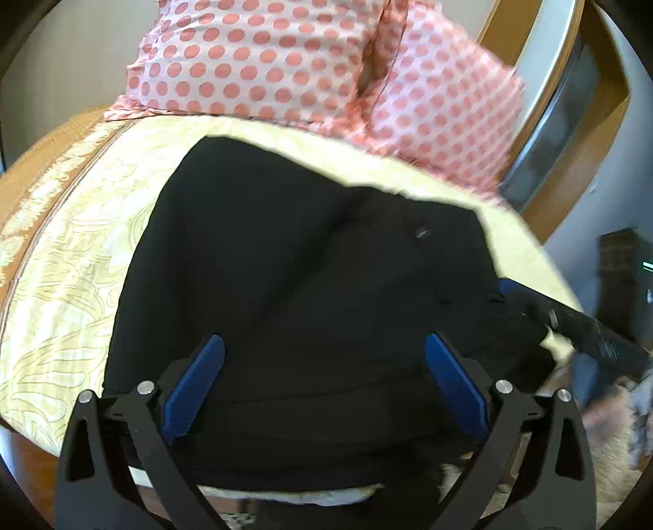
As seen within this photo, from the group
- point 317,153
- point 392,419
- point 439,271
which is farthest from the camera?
point 317,153

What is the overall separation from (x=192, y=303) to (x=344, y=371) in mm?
89

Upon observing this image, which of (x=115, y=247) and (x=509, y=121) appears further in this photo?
(x=509, y=121)

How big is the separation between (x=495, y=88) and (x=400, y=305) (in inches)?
23.13

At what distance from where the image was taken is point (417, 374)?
12.7cm

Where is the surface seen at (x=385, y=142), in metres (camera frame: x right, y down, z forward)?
(0.119, -0.247, 0.448)

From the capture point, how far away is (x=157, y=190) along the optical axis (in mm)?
191

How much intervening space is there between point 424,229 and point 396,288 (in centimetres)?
7.9

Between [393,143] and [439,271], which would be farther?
[393,143]

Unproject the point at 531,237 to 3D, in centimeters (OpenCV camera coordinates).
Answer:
(59.3, -8.1, 53.8)

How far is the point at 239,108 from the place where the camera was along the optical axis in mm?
346

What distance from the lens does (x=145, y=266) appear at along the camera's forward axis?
11.4 centimetres

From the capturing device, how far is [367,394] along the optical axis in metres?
0.12

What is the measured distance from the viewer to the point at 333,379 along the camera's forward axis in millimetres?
117

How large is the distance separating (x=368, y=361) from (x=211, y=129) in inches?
14.41

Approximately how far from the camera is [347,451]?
0.09 metres

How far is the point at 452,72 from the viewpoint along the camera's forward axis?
13.50 inches

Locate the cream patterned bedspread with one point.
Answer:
(69, 261)
